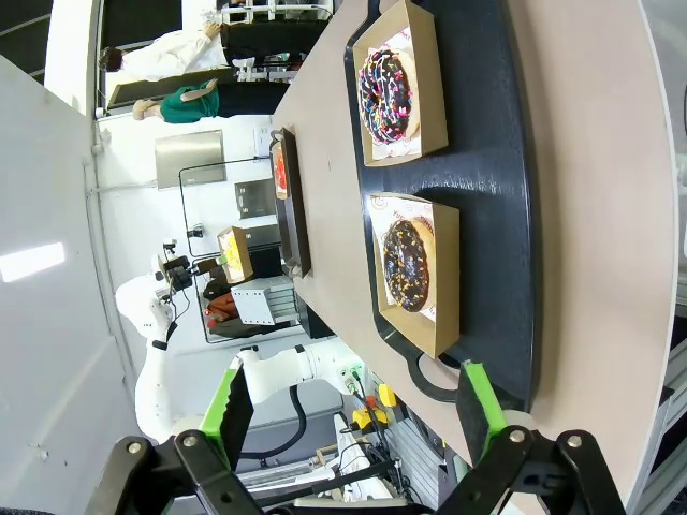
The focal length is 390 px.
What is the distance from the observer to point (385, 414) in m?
1.033

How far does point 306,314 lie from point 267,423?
3.207 m

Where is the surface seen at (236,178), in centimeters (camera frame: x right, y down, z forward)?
(-119.1, -96.6, 411.6)

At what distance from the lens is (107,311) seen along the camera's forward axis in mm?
3597

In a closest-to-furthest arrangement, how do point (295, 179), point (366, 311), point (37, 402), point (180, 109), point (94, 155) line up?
point (366, 311) → point (295, 179) → point (37, 402) → point (180, 109) → point (94, 155)

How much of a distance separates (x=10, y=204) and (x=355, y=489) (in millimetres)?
2625

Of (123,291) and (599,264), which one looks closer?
(599,264)

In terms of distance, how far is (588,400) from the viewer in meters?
0.217

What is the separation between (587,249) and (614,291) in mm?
32

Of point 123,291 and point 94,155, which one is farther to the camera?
point 94,155

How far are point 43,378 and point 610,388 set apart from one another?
294.2cm

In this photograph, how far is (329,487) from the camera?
778 millimetres

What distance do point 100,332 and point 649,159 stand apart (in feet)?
13.512

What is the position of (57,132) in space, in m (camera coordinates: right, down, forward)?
(-2.525, -1.176, 2.612)

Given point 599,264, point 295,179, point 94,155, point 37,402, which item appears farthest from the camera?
point 94,155

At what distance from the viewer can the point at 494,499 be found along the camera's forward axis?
0.068 metres

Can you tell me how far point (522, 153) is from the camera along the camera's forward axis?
23.6 cm

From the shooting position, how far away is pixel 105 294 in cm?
357.6

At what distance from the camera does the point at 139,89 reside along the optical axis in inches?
146.75

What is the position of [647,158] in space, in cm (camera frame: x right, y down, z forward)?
(15.9, -5.7, 15.4)

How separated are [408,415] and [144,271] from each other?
3.858 metres

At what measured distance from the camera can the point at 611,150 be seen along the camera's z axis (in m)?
0.176
